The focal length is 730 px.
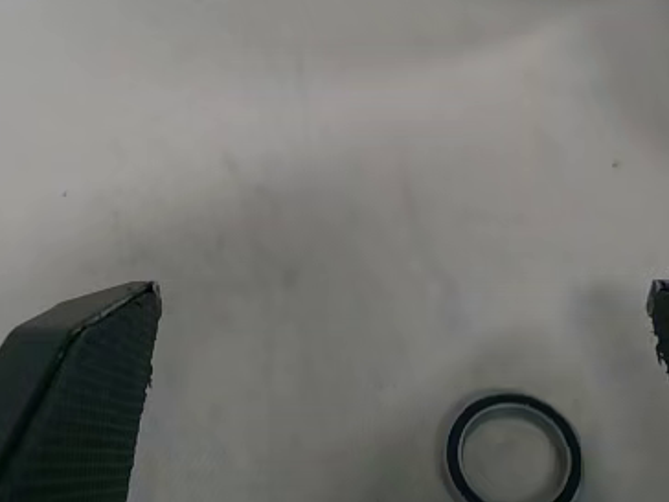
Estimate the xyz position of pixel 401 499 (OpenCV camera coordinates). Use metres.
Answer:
(0.009, 0.035, 0.101)

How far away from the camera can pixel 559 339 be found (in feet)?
0.362

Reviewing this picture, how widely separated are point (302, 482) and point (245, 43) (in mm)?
93

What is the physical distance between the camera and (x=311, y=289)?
12.0 centimetres

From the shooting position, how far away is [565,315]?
0.112 meters

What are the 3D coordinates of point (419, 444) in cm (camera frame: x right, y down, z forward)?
(1.2, 2.8, 10.5)

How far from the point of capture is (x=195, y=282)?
4.82 inches

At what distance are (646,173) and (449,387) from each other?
0.053 m

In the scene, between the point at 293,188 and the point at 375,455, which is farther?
the point at 293,188

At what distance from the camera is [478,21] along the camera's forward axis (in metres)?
0.150

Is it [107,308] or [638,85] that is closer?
[107,308]

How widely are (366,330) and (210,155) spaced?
4.8 cm

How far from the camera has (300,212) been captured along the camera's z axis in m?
0.129

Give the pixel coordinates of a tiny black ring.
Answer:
(513, 458)

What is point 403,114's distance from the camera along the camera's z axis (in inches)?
5.47

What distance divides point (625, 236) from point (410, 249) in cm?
3.6

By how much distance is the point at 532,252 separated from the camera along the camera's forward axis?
119mm

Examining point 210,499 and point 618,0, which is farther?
point 618,0
